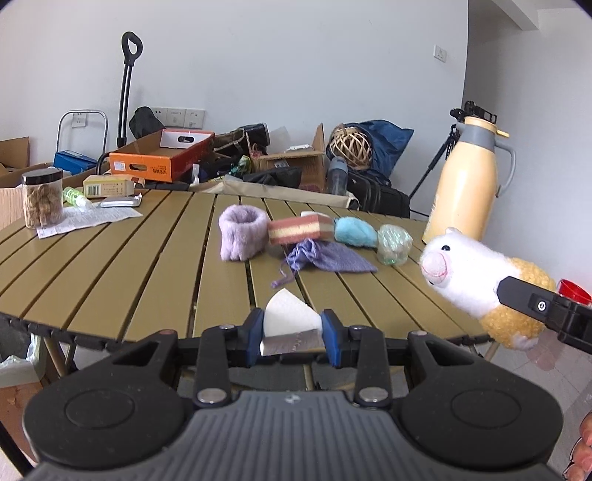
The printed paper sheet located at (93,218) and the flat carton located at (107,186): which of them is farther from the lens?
flat carton
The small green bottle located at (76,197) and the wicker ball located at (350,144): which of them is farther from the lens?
wicker ball
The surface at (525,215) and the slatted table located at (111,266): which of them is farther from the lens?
surface at (525,215)
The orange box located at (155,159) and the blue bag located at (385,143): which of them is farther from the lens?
blue bag
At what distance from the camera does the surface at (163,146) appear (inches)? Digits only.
37.1
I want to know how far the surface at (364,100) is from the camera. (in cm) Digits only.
120.5
